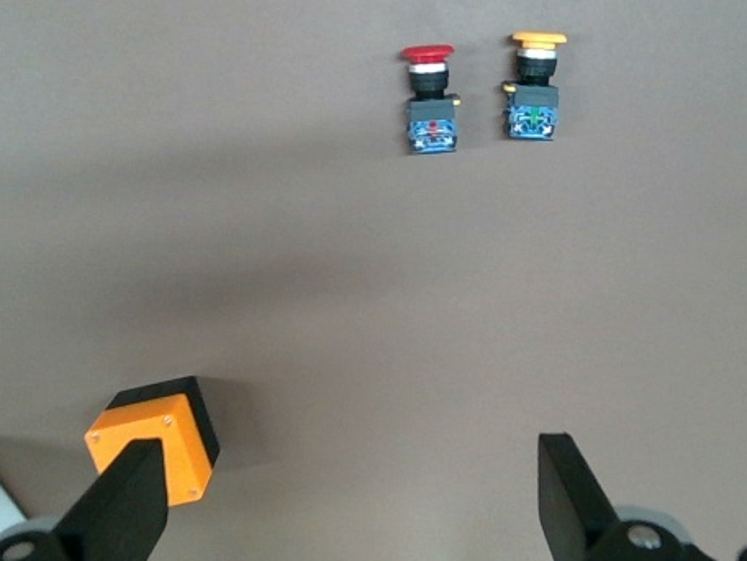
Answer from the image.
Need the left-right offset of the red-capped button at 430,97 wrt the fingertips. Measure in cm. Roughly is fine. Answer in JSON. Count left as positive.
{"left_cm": -4}
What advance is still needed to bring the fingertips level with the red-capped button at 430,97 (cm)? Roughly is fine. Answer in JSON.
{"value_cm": 32}
